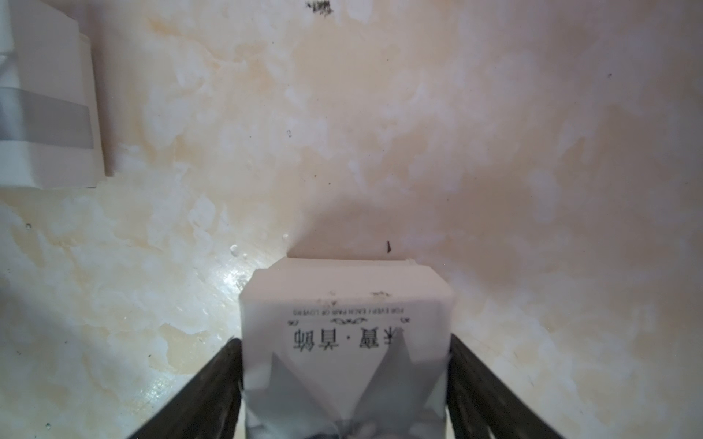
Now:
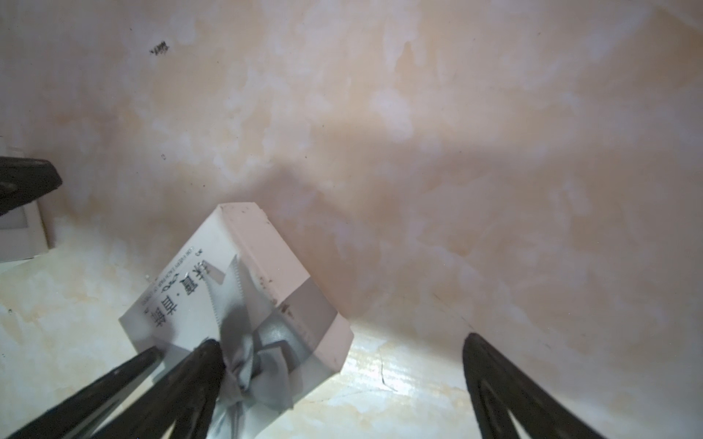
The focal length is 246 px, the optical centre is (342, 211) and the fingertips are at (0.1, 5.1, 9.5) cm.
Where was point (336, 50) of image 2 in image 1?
[516, 111]
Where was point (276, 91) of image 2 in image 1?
[441, 122]
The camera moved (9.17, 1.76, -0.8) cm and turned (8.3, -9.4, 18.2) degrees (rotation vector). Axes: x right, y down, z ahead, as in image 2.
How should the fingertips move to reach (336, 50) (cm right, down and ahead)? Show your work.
Same point in image 1: (516, 111)
Lens distortion: small
Without the rotation = (516, 111) rotated by (-8.3, 9.4, -18.2) degrees = (530, 83)
Shift in x = 530 - 336 = 194 px
Pixels from centre = 530 - 342 = 188 px
Depth = (focal length * move right - pixels from centre * move ahead) / shift = (246 * 9.17 - 188 * (-0.8)) / 194 = (2255.82 - (-150.4)) / 194 = 2406.22 / 194 = 12.4 cm
Right of the camera ≈ -0.3 cm
Down from the camera ≈ -7.5 cm
Offset = (right, down, depth) - fingertips = (-0.3, -7.5, 12.4) - (0.1, 5.1, 9.5) = (-0.4, -12.6, 2.9) cm
Would closing now pinch that exact spot? no
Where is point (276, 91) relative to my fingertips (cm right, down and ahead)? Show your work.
Same point in image 1: (441, 122)
Lens distortion: small
Without the rotation = (441, 122) rotated by (-8.3, 9.4, -18.2) degrees = (455, 122)
Shift in x = 455 - 276 = 179 px
Pixels from centre = 455 - 342 = 113 px
Depth = (focal length * move right - pixels from centre * move ahead) / shift = (246 * 9.17 - 113 * (-0.8)) / 179 = (2255.82 - (-90.4)) / 179 = 2346.22 / 179 = 13.1 cm
Right of the camera ≈ -3.5 cm
Down from the camera ≈ -6.0 cm
Offset = (right, down, depth) - fingertips = (-3.5, -6.0, 13.1) - (0.1, 5.1, 9.5) = (-3.6, -11.1, 3.6) cm
Would closing now pinch that exact spot? no
